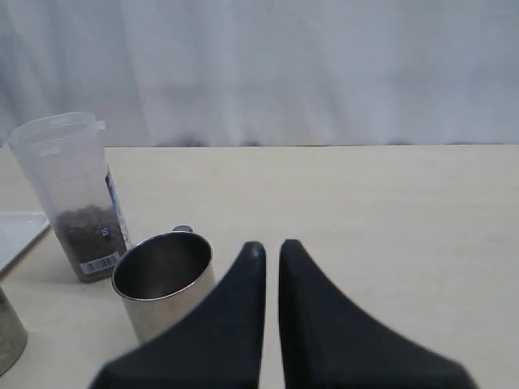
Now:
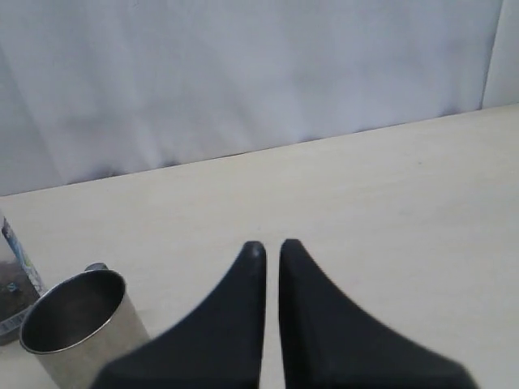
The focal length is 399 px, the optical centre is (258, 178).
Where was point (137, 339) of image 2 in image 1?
hidden
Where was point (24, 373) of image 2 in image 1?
[103, 312]
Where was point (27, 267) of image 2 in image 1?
[120, 217]
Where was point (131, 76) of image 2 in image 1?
[233, 53]
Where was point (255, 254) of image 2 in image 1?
on the gripper
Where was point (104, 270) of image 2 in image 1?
[191, 233]
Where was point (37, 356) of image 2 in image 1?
[124, 300]
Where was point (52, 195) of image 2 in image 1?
[139, 154]
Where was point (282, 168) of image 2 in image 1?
[365, 168]
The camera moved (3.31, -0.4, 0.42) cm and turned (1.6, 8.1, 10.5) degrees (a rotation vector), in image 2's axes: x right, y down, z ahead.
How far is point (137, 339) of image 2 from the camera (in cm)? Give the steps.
Same point in image 1: hidden, so can't triangulate
Depth by eye ≈ 33.1 cm
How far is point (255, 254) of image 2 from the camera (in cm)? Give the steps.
Same point in image 1: it moves with the camera, so can't triangulate
Depth by eye ≈ 10.4 cm
